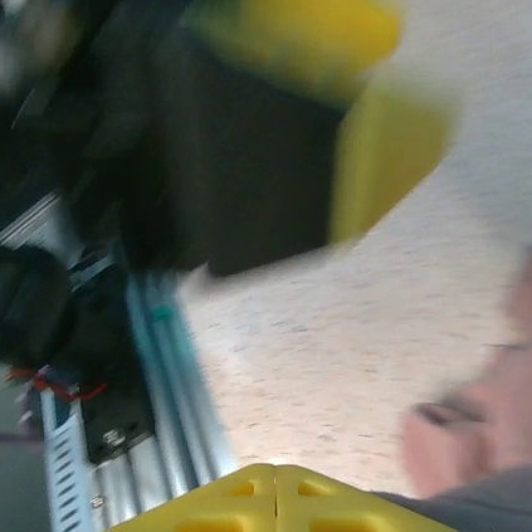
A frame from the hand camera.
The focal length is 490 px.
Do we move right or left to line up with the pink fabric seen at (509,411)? right
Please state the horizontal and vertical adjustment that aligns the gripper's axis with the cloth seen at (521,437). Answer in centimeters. right by 11.4 and down by 8.1
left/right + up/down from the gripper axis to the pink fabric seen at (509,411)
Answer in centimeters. right by 11.3 and down by 7.7
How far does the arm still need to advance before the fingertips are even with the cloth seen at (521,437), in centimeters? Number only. 10.8
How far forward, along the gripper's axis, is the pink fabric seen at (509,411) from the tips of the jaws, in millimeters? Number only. 121
